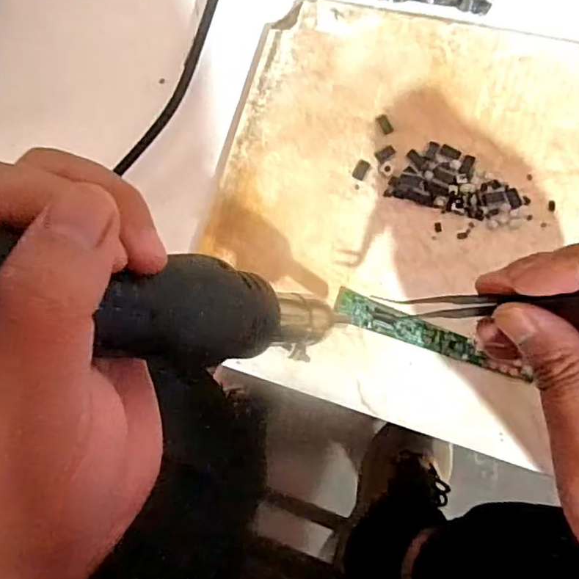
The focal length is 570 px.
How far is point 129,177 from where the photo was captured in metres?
0.300

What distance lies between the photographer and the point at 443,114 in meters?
0.310

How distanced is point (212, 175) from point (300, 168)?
0.050m

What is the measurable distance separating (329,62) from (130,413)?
22.2cm

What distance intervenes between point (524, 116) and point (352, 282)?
0.412 feet

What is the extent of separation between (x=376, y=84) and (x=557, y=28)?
107 millimetres

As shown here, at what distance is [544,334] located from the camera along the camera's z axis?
0.702 ft

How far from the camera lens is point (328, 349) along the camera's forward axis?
0.980 feet

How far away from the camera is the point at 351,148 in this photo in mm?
309

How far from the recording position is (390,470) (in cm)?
71.7

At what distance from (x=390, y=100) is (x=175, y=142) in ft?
0.390

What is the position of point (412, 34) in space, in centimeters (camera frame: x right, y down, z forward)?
(6.6, -13.9, 31.4)

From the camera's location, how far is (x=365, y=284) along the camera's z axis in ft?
0.992

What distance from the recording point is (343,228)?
304mm

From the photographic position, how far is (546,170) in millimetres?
309

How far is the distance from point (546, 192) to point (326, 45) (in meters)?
0.140

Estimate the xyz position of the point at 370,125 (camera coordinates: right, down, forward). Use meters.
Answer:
(0.042, -0.089, 0.310)

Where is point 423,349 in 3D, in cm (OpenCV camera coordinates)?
(6.7, 3.0, 30.0)
